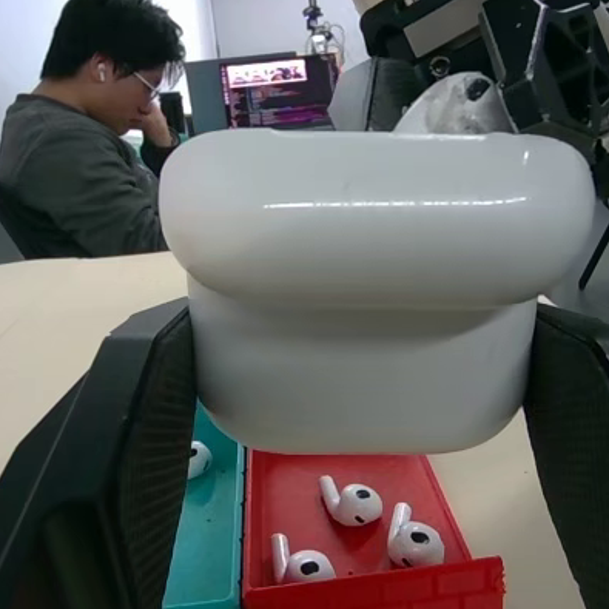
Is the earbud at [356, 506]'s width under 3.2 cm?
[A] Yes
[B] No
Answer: [A]
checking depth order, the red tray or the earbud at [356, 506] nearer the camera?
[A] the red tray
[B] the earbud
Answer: [A]
